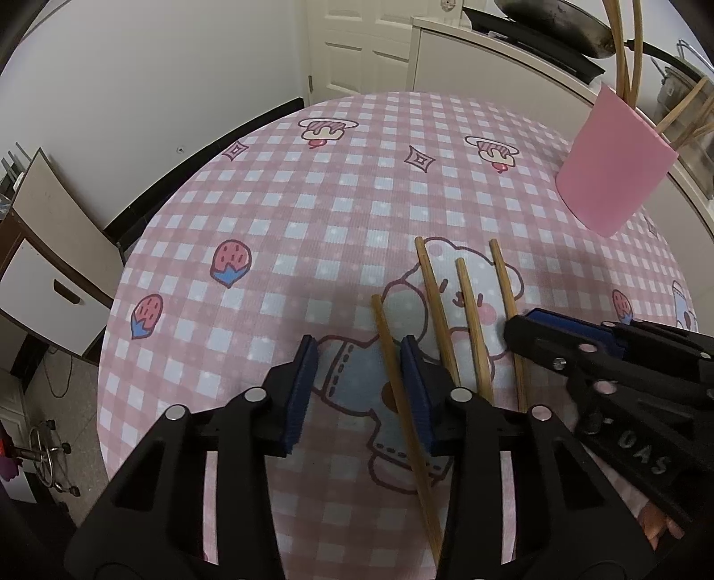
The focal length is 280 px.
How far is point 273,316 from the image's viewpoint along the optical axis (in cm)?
13.0

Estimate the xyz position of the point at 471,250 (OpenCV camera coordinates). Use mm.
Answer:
(65, -14, 151)

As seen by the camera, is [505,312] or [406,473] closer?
[406,473]

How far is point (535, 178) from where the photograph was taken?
0.189m

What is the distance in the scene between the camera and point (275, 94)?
1.247m

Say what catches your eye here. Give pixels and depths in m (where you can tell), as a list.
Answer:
- white door (357, 40): 0.878 m
- wok (549, 22)
- pink holder (612, 161)
- pink checked tablecloth (357, 188): 0.173 m

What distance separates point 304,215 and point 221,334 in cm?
8.4

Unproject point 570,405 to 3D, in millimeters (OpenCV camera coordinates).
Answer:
(115, 71, 104)

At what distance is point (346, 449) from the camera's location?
0.329ft

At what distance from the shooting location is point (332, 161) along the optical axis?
18.8cm

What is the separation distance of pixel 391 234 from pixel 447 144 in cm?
11.2

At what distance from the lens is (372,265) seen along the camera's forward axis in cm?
14.5

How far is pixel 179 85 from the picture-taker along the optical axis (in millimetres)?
812

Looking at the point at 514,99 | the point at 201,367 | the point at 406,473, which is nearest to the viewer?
the point at 406,473

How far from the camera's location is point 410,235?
0.155 metres

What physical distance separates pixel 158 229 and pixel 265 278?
0.332 ft

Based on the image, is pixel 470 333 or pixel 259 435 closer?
pixel 259 435

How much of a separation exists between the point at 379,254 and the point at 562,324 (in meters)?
0.102
